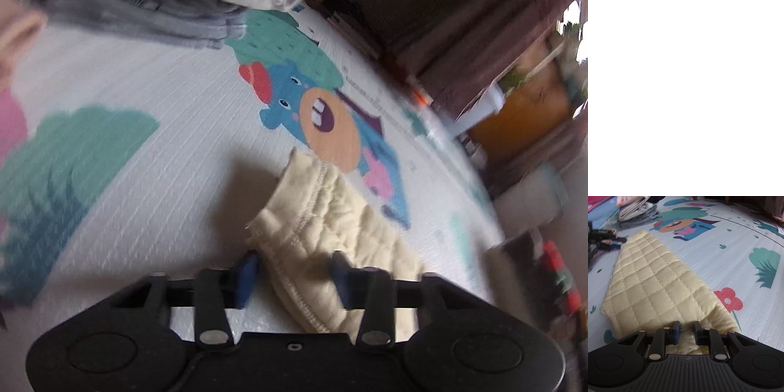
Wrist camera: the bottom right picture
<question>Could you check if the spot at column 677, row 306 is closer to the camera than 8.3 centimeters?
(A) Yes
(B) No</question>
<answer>B</answer>
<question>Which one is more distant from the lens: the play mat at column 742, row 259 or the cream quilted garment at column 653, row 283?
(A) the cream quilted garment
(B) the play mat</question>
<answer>B</answer>
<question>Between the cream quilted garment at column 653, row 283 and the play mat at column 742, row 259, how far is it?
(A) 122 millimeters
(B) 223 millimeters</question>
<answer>B</answer>
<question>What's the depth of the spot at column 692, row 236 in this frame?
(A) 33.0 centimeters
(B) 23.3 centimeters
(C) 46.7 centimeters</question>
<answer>A</answer>
